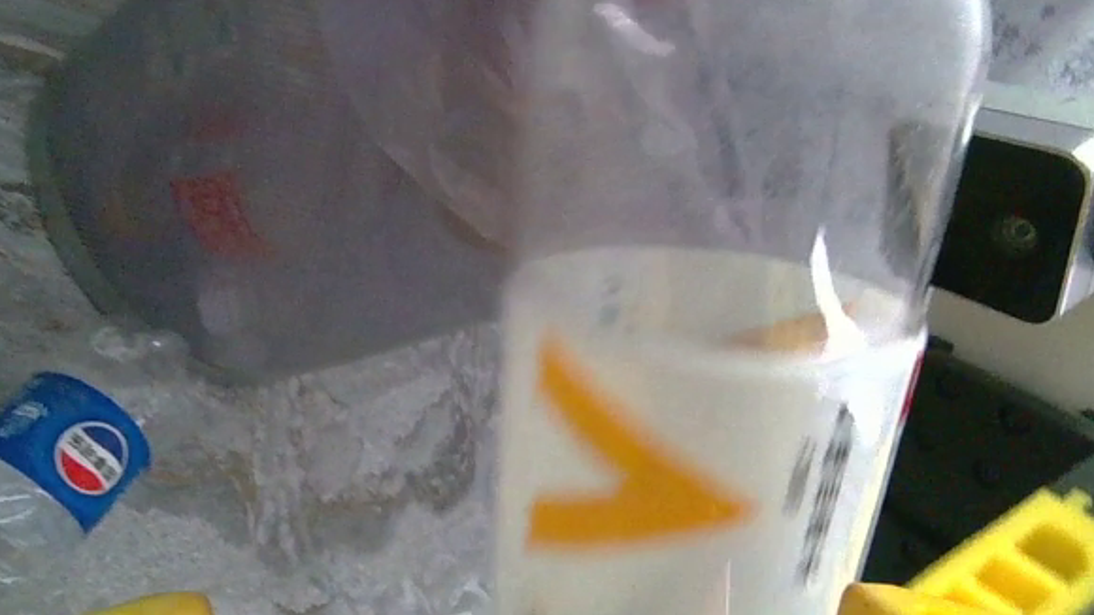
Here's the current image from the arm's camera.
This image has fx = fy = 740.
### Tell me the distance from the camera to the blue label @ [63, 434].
The depth is 26.6 centimeters.

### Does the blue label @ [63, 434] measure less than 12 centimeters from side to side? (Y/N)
Y

